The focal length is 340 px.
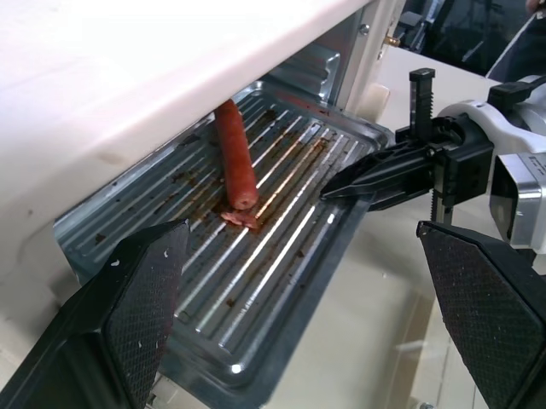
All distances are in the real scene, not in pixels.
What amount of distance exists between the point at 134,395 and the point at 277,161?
210 millimetres

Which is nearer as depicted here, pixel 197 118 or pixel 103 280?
pixel 103 280

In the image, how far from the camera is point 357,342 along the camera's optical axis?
0.768 ft

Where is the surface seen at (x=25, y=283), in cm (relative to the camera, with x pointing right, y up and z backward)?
(-5.5, -1.7, -7.3)

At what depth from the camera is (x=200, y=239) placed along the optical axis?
0.684 ft

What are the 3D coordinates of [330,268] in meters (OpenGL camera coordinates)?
(0.032, -0.036, -0.192)

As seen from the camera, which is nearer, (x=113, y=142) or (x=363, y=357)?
(x=113, y=142)

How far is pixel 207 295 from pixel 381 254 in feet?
0.54

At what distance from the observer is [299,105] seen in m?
0.30

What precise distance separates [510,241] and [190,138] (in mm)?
222

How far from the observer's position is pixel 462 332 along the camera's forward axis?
79 mm

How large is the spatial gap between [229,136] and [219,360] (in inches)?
6.06

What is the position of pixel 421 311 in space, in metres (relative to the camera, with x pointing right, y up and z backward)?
(0.114, -0.082, -0.257)

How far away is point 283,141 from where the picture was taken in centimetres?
27.8

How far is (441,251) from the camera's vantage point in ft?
0.30

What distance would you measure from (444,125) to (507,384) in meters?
0.18

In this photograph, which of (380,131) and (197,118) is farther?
(380,131)

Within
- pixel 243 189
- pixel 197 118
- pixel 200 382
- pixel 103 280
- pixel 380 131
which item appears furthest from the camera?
pixel 380 131

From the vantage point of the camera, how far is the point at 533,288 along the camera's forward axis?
6.3cm

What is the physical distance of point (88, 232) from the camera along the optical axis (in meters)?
0.20

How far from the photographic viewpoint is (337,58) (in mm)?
268

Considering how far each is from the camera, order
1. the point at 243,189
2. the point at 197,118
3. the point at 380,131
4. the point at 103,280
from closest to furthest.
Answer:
1. the point at 103,280
2. the point at 197,118
3. the point at 243,189
4. the point at 380,131

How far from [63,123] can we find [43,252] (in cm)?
3.0
